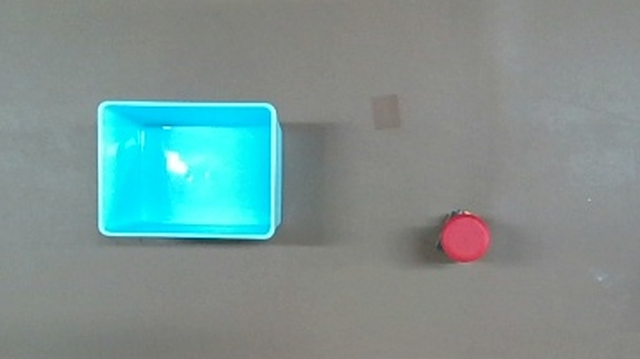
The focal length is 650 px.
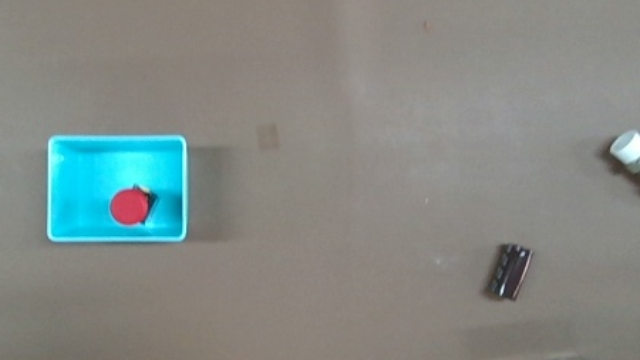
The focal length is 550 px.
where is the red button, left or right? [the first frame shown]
Right

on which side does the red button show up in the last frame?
Left

